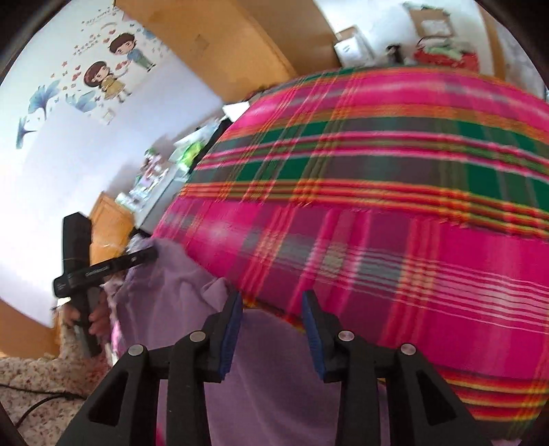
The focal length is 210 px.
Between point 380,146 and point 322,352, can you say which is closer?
point 322,352

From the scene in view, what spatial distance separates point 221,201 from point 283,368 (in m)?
0.23

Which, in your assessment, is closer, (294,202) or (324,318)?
(324,318)

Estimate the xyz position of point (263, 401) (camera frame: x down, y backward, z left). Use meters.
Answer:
(0.106, -0.110, 0.007)

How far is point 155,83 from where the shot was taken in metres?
1.01

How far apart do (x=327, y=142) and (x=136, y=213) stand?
4.057ft

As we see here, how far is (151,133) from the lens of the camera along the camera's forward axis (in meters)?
1.19

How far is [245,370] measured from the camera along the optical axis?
12.4cm

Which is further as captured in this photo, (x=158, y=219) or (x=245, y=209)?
(x=158, y=219)

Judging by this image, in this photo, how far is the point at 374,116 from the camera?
0.20 metres

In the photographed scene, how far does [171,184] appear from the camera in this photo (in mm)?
982

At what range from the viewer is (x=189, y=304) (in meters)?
0.18

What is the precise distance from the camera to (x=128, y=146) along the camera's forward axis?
43.86 inches

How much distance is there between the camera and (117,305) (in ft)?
0.94

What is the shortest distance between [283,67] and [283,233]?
39.33 inches

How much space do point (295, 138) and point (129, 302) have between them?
1.180ft

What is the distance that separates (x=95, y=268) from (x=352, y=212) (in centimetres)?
29.7

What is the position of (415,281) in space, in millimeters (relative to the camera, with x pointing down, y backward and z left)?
(27, -116, -96)

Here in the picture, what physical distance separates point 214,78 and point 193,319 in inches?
61.24

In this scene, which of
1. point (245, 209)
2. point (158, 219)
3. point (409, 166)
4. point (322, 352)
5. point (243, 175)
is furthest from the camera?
point (158, 219)

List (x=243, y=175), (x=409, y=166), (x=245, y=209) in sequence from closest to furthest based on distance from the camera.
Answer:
(x=409, y=166)
(x=245, y=209)
(x=243, y=175)

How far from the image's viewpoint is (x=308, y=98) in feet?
1.02

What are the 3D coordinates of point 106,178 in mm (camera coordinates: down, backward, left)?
(-442, -1090, 1168)
